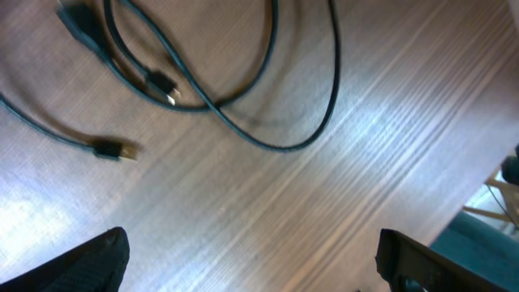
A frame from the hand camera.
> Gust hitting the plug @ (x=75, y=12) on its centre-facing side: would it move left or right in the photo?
Left.
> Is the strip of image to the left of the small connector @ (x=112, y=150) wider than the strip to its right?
No.
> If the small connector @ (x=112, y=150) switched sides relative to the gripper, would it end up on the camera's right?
Yes.
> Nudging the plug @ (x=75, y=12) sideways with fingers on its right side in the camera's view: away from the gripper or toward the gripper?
Away from the gripper.
